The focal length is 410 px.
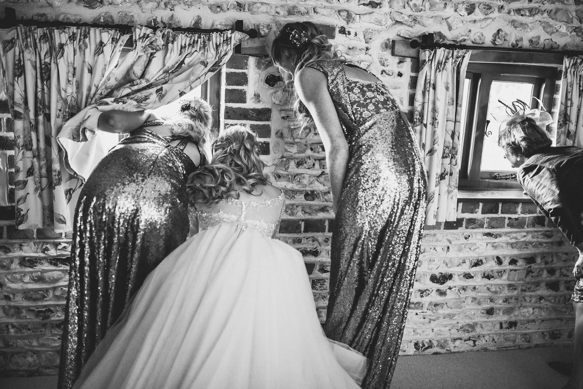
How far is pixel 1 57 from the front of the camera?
6.96 ft

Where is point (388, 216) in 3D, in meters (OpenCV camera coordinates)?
(0.45, 0.10, 1.89)

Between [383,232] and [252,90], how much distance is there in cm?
116

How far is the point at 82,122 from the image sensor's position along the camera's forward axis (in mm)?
2061

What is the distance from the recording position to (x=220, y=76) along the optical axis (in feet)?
8.09

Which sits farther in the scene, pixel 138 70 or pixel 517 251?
pixel 517 251

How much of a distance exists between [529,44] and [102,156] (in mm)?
2831

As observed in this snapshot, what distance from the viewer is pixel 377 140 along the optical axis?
6.25ft

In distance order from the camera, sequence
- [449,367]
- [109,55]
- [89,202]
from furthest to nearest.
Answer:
[449,367] → [109,55] → [89,202]

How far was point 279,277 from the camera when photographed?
166 cm

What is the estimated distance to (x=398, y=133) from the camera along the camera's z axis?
1933 millimetres

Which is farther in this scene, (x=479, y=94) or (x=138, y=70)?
(x=479, y=94)

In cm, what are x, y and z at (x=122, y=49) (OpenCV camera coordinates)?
(-96, -83, 231)

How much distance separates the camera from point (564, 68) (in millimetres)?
2732

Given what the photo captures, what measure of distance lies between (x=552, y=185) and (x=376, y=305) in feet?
4.05

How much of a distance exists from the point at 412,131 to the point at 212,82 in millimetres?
1246

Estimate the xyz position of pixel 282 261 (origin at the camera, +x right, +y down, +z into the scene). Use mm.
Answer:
(-39, 284, 1707)

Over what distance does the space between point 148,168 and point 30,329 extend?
1412mm

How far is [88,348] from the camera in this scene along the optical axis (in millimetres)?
1867

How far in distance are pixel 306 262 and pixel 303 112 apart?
94cm

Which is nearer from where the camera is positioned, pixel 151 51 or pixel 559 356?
pixel 151 51

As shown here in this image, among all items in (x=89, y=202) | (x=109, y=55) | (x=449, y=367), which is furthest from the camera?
(x=449, y=367)

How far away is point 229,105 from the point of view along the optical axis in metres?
2.42
